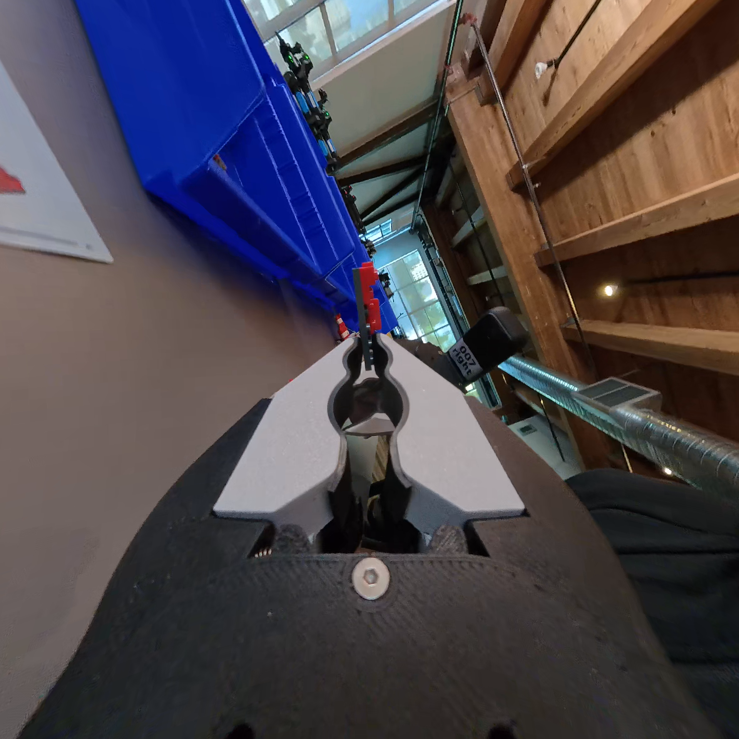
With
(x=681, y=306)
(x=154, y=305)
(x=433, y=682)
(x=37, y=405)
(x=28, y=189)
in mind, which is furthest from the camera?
(x=681, y=306)

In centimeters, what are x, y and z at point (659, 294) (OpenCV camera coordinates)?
(298.6, -77.4, 318.8)

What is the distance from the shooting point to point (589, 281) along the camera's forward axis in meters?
4.197

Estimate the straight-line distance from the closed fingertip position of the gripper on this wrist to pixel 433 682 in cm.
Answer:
12.6

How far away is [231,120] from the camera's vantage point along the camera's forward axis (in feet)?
0.591

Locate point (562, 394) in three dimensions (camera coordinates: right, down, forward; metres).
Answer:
(2.614, 0.341, 4.190)

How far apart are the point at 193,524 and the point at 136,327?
13.4cm

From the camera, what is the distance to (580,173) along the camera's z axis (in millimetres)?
3552

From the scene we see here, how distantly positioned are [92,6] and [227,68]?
13.7cm

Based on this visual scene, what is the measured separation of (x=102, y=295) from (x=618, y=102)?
423.9 centimetres

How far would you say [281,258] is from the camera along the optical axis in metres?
0.308

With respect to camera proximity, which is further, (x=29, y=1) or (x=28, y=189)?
(x=29, y=1)

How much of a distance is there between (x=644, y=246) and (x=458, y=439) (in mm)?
4320

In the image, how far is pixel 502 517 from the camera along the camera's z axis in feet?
0.208

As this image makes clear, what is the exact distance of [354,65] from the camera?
353.5 centimetres

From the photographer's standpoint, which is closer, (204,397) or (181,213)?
(204,397)

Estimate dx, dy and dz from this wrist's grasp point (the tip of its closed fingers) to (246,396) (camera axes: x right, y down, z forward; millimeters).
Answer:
(-88, 35, 69)

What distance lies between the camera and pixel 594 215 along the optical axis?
142.34 inches

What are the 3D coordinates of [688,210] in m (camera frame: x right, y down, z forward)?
(2.330, -1.162, 2.269)

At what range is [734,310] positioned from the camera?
255.7 centimetres

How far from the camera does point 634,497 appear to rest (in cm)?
33.1

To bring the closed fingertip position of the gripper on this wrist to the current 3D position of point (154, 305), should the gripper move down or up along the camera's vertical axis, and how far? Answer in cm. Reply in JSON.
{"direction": "up", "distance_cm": 2.0}

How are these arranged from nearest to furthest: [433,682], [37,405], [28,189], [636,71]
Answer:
[433,682] < [37,405] < [28,189] < [636,71]

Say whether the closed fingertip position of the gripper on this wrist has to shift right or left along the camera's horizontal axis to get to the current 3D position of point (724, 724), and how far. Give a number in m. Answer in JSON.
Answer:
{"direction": "right", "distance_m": 0.205}

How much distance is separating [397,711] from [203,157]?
244 mm

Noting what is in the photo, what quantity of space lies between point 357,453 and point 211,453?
0.331 m

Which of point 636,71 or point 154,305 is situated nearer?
point 154,305
